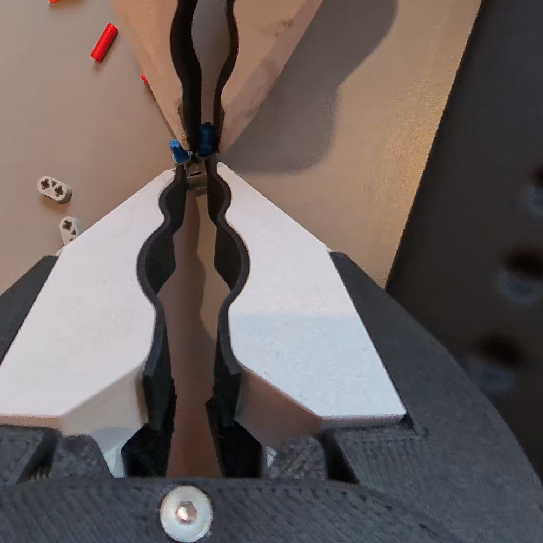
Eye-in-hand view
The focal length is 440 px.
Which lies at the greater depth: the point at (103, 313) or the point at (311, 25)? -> the point at (311, 25)
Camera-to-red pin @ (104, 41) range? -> roughly 6.2 in
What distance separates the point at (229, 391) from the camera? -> roughly 3.1 in
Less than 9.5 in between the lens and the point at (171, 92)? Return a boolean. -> true
